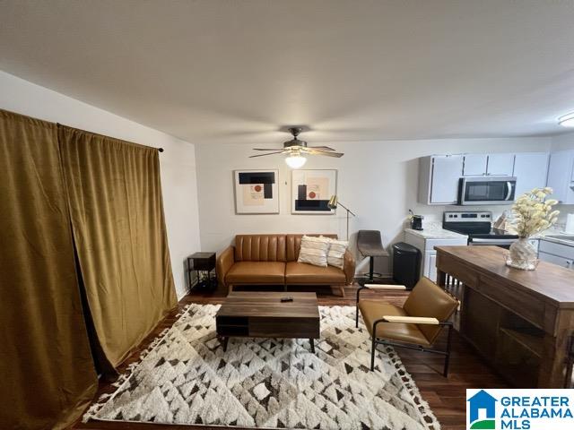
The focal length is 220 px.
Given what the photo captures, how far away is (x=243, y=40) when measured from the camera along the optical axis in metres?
1.12

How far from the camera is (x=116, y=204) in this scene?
2.10 m

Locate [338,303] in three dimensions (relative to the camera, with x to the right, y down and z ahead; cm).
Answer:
(74, 127, 311)

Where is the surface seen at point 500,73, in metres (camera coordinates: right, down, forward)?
(1.45, -0.96, 1.47)

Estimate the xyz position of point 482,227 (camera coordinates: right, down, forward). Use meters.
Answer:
(3.39, 0.21, 3.75)

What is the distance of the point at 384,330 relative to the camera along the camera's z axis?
1.92 meters

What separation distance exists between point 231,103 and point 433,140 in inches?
139

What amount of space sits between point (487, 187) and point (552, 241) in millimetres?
1065

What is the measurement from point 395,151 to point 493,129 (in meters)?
1.25

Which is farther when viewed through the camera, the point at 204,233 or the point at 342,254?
the point at 204,233

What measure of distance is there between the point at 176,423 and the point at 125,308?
3.75 ft

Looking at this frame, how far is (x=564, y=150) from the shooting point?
3234 millimetres

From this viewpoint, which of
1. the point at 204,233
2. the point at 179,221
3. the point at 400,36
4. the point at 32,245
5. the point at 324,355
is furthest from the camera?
the point at 204,233

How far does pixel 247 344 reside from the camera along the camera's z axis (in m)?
2.28

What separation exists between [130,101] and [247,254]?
2.68 m

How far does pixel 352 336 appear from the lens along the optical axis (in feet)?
7.84

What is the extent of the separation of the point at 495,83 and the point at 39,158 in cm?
332

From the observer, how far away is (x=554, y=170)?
328cm

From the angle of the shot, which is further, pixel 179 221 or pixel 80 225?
pixel 179 221

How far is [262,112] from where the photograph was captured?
216cm

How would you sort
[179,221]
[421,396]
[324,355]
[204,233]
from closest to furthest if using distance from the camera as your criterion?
[421,396]
[324,355]
[179,221]
[204,233]

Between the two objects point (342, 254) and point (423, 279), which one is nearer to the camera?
point (423, 279)

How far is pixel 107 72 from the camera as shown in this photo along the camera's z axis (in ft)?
4.63
